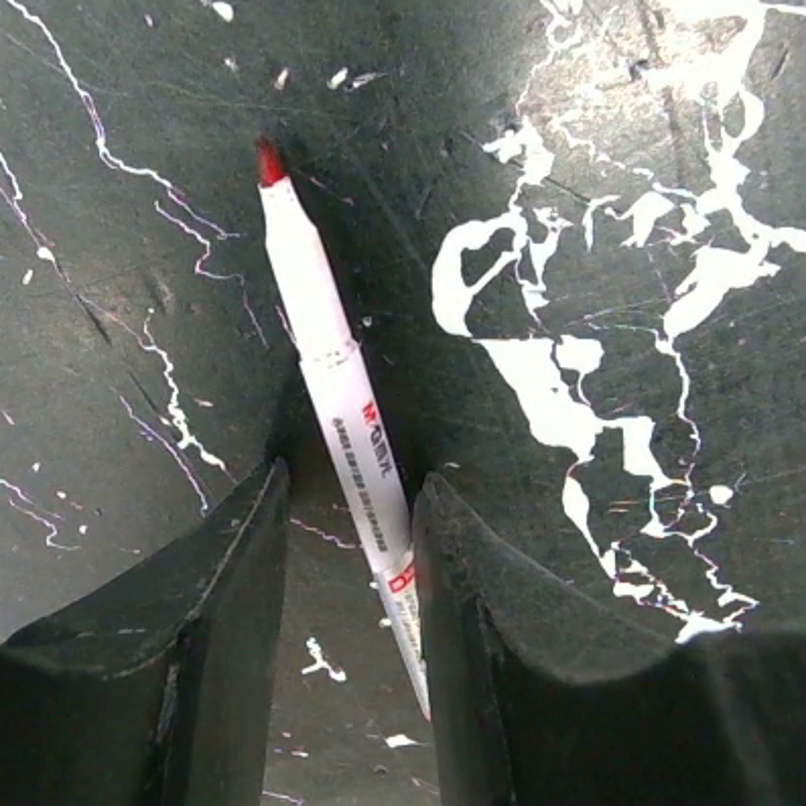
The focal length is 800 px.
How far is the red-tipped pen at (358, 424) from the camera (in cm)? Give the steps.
Physical size ≈ 1.0 cm
Edge pixels: (323, 435), (381, 417)
Apparent size = √((381 − 323)² + (435 − 417)²) = 61 px
Distance from the camera = focal length × physical size / apparent size = 800 × 1.0 / 61 = 13.1 cm
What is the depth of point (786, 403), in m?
0.138
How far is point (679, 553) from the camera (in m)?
0.157
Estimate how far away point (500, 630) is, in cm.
7.3
